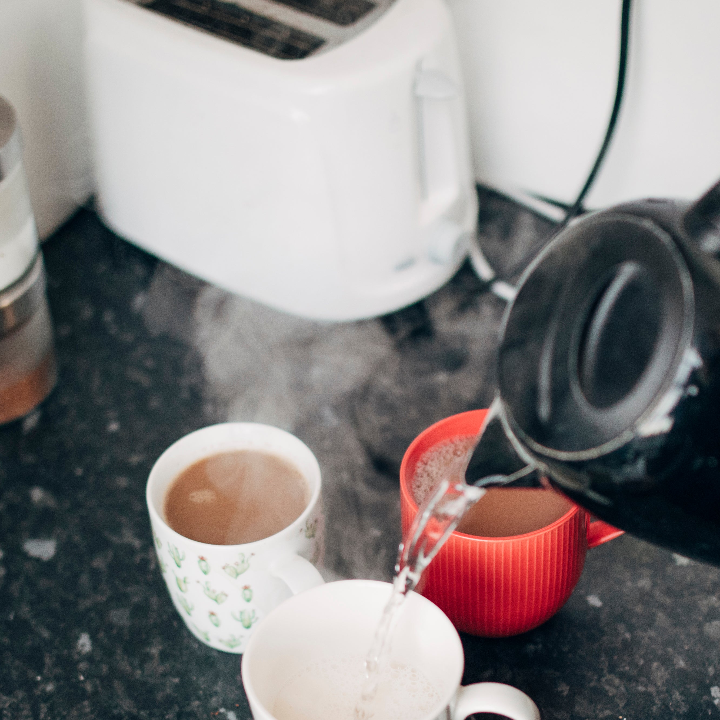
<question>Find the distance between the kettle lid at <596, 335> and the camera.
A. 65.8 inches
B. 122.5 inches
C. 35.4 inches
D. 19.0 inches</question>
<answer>D</answer>
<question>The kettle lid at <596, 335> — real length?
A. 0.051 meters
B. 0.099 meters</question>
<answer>B</answer>
